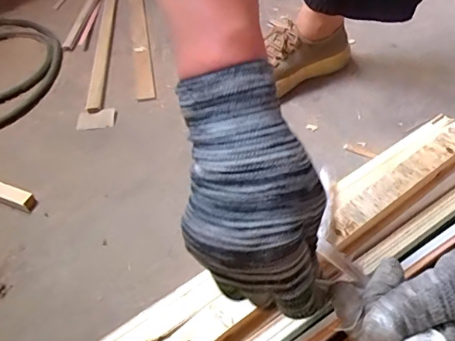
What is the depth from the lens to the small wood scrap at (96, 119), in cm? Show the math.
Edges: (76, 122), (116, 116)
Actual span across the view ~ 6.6 cm
Span in pixels = sqrt((116 - 76)**2 + (122 - 116)**2) = 40 px
Focal length ~ 450 px
Depth = focal length * actual span / span in pixels = 450 * 6.6 / 40 = 74.2 cm
